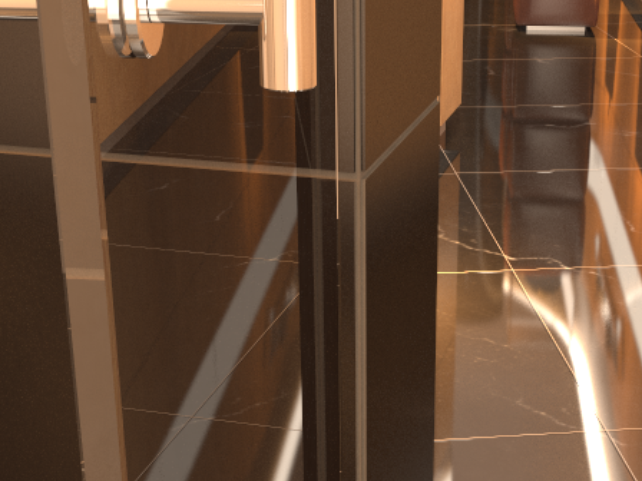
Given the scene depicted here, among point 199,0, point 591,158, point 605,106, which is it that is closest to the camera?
point 199,0

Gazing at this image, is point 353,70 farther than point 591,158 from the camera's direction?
No

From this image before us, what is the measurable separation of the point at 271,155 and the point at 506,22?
22.6 ft

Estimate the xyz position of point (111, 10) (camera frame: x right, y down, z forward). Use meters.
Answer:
(-0.08, -0.09, 0.52)

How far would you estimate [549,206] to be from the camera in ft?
14.0

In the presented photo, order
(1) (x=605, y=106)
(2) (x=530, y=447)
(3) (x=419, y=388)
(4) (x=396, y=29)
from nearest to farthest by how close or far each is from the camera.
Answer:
(4) (x=396, y=29) → (3) (x=419, y=388) → (2) (x=530, y=447) → (1) (x=605, y=106)

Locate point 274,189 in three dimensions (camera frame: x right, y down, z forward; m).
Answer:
(-0.03, -0.04, 0.96)

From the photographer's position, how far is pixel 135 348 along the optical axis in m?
0.57

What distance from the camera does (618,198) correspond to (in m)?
4.35

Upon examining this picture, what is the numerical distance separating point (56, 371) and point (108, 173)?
1.14 meters

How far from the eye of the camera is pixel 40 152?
152 centimetres

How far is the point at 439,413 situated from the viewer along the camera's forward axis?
2.87 metres

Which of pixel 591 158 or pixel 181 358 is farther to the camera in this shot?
pixel 591 158

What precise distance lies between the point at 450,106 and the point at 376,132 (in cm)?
364

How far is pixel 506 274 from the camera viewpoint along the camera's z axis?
369 cm

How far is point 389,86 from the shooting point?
1479 mm

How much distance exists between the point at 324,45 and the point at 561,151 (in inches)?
149

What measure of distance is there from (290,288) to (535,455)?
68.7 inches

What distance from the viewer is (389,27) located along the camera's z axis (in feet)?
4.78

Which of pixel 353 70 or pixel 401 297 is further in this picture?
pixel 401 297

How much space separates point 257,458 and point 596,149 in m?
4.22

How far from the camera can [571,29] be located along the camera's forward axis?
7.33 meters

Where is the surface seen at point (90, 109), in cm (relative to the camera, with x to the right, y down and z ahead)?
(-9, -5, 50)
